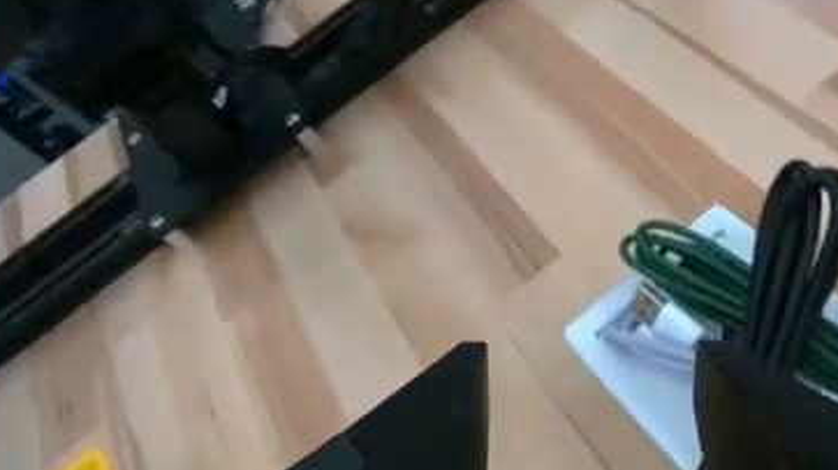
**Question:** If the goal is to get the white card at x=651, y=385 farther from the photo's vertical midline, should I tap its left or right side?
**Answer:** left

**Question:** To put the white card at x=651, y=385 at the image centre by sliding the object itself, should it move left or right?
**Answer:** left

